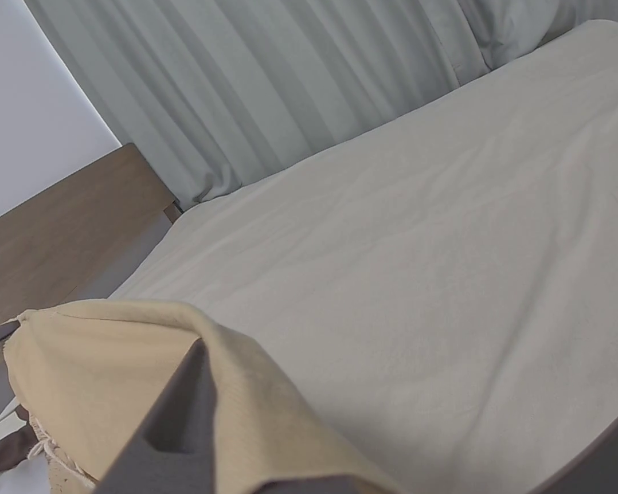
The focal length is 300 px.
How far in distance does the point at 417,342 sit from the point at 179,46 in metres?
1.290

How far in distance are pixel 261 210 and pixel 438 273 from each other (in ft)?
2.144

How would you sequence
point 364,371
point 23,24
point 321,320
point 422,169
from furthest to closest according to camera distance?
point 23,24
point 422,169
point 321,320
point 364,371

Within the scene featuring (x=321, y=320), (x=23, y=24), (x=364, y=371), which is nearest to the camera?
(x=364, y=371)

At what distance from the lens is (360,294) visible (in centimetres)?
46.2

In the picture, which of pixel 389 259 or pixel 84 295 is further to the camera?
pixel 84 295

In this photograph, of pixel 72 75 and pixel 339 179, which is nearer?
pixel 339 179

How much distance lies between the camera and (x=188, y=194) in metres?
1.356

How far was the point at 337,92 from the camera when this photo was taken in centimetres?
103.2

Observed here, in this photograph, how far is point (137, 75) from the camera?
102.1cm

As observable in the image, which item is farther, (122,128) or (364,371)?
(122,128)

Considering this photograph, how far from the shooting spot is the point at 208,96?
110.3 cm

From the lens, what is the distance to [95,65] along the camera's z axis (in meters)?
0.974

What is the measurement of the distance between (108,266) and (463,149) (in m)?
1.255

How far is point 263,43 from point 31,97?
1.116 m

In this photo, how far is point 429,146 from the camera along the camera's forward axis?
0.717 meters

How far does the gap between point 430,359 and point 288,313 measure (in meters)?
0.246

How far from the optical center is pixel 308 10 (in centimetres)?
83.4

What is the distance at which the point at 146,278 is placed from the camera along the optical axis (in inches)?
36.47

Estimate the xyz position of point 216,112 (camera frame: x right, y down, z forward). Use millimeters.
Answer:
(-380, -574, 1145)

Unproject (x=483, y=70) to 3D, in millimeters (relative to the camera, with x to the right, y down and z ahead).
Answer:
(636, -550, 872)

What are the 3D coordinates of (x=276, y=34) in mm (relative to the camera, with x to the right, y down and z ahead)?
(-78, -751, 891)

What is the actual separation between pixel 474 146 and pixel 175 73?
1126 millimetres
